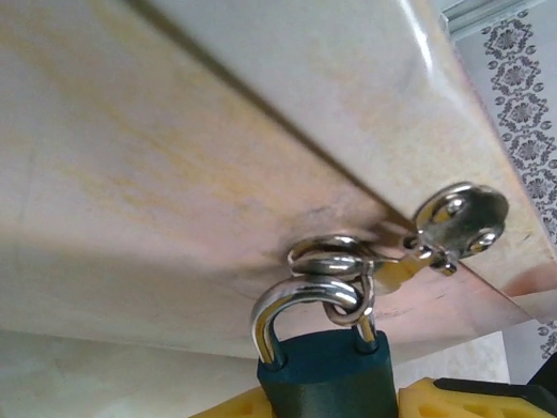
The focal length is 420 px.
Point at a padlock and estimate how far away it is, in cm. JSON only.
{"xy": [326, 382], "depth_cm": 7.7}
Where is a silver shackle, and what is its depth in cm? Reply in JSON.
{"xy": [300, 289], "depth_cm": 7.4}
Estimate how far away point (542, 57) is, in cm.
62.1
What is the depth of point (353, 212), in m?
0.066
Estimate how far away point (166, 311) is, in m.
0.096
